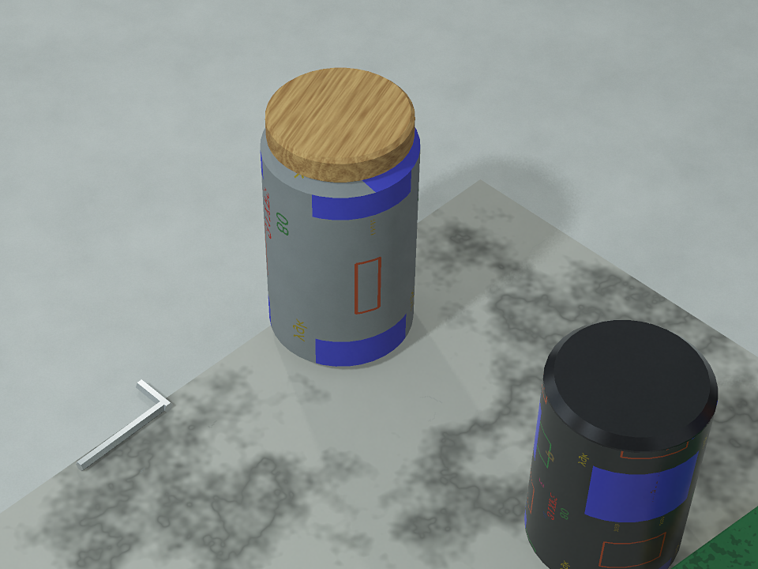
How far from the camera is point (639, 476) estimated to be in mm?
645

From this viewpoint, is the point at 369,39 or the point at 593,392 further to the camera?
the point at 369,39

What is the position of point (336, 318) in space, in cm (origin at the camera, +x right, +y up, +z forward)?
(-2.1, -1.7, 77.2)

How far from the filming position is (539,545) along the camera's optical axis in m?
0.712

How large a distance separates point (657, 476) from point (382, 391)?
18.7 centimetres

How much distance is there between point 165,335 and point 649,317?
25.9cm

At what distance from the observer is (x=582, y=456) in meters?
0.647

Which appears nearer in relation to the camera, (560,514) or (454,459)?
(560,514)

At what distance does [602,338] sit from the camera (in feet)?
2.204

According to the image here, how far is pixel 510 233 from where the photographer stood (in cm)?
87.7

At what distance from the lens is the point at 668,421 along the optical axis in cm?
64.0

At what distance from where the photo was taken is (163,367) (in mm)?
804

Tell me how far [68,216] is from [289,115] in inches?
8.38

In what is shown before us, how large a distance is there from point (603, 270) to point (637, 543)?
8.43 inches

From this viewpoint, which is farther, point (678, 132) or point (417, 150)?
point (678, 132)

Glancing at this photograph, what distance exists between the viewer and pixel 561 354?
0.665 m

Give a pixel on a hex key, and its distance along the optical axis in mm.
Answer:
[130, 427], 768 mm

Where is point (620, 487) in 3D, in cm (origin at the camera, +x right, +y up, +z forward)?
(10.1, -8.5, 65.1)
